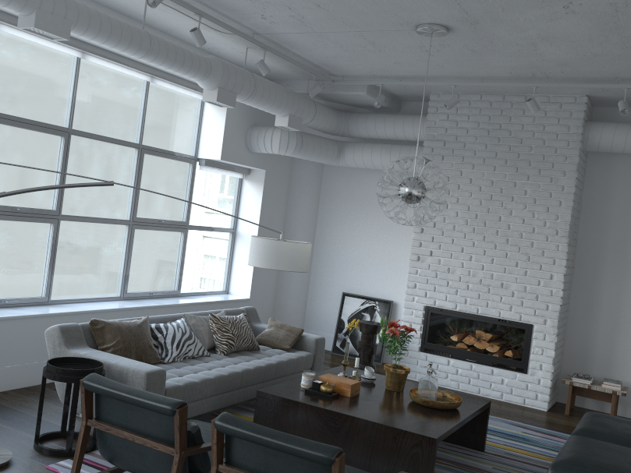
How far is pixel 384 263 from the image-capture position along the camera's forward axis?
8.57 metres

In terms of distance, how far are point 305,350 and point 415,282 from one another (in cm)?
182

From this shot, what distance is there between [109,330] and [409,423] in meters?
2.24

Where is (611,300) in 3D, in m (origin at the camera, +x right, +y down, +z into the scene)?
(3.12, 0.67, 7.35)

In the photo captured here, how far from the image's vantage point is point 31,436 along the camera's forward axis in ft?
14.9

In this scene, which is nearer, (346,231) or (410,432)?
(410,432)

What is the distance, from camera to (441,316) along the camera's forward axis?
7.60 meters

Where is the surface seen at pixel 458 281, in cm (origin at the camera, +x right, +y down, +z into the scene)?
(155, 49, 753)

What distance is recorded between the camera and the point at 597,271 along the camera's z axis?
742cm

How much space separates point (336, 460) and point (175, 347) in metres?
2.81

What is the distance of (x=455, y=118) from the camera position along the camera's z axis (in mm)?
7592

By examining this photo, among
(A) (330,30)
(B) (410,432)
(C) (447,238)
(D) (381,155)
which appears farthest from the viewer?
(D) (381,155)

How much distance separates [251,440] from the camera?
3.07m

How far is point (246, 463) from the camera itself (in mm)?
3177

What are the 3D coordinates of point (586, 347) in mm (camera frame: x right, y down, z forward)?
(2888, 1180, 7451)

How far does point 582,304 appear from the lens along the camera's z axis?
748 centimetres

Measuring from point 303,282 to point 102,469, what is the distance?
16.5 ft

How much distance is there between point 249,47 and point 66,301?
2962mm

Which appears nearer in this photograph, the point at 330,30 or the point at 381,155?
the point at 330,30

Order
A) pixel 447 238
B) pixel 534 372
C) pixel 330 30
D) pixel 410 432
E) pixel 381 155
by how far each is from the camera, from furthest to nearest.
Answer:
1. pixel 381 155
2. pixel 447 238
3. pixel 534 372
4. pixel 330 30
5. pixel 410 432

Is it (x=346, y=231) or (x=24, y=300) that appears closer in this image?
(x=24, y=300)

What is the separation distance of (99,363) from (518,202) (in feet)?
15.1

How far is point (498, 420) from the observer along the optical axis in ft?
21.1
